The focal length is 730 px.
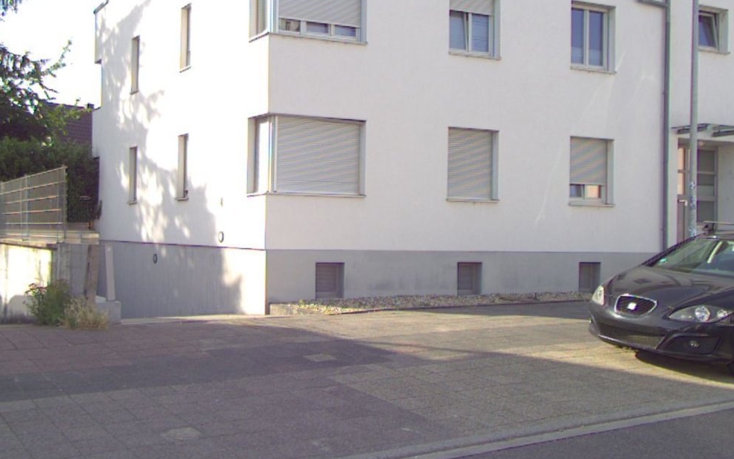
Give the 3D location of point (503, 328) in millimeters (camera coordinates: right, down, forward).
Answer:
(1741, 1240, 10043)

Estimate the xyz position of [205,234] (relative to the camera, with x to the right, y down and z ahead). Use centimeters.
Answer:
(-330, 10, 1456)

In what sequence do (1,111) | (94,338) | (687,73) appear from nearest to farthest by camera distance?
(94,338), (687,73), (1,111)

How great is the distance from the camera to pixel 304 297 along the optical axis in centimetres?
1281

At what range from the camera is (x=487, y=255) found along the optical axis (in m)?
15.2

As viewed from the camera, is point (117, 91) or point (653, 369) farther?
point (117, 91)

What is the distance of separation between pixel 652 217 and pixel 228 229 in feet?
31.3

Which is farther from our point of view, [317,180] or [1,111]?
[1,111]

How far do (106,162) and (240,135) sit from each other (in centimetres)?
789

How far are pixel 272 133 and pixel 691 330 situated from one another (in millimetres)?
7495

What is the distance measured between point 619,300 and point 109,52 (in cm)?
1570

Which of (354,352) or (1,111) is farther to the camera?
(1,111)

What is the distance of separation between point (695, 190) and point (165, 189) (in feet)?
41.2

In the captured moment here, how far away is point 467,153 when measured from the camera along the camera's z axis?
15105mm

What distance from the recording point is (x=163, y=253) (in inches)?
641

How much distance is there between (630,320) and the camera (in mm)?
8549

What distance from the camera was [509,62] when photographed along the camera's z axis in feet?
50.6

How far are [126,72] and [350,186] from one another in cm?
802

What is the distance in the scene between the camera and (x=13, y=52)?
26.5 metres

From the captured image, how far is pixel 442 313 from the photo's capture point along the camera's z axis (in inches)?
446

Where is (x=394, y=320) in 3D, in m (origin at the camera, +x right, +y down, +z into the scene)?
(0.34, 1.21, 10.33)

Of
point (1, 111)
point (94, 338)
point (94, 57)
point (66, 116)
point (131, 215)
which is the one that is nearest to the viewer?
point (94, 338)

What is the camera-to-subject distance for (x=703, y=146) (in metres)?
19.5
